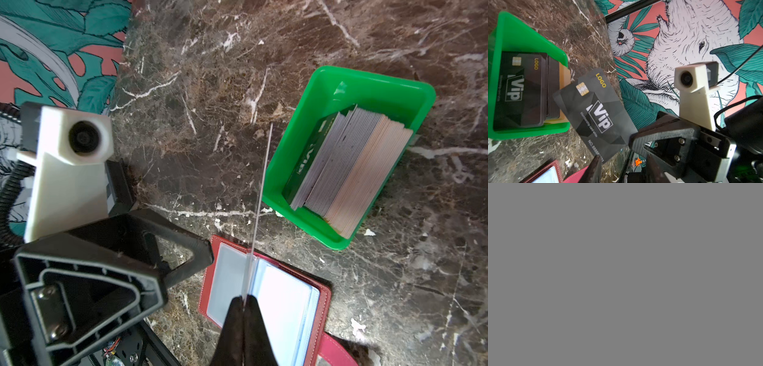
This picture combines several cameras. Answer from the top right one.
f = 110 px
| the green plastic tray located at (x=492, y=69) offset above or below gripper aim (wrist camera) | up by 6.2 cm |
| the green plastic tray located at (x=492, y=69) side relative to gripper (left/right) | left |
